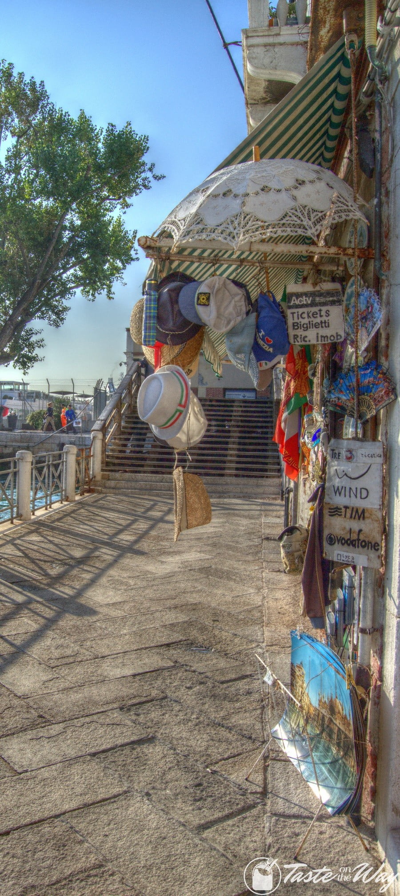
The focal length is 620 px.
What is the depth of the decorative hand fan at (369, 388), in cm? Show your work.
Edge pixels: (331, 409), (383, 368)
True size ~ 28.4 cm
Size in pixels = sqrt((383 - 331)**2 + (409 - 368)**2) = 66 px
Distance = focal length * true size / size in pixels = 620 * 28.4 / 66 = 266.8 cm
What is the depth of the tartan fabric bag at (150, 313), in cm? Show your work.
Edge pixels: (151, 279), (148, 346)
True size ~ 38.8 cm
Size in pixels = sqrt((151 - 148)**2 + (346 - 279)**2) = 67 px
Distance = focal length * true size / size in pixels = 620 * 38.8 / 67 = 359.0 cm
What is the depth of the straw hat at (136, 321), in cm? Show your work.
Edge pixels: (142, 297), (139, 345)
True size ~ 30.6 cm
Size in pixels = sqrt((142 - 139)**2 + (345 - 297)**2) = 48 px
Distance = focal length * true size / size in pixels = 620 * 30.6 / 48 = 395.2 cm
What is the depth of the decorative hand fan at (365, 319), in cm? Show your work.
Edge pixels: (363, 283), (363, 351)
True size ~ 29.2 cm
Size in pixels = 351 - 283 = 68 px
Distance = focal length * true size / size in pixels = 620 * 29.2 / 68 = 266.2 cm
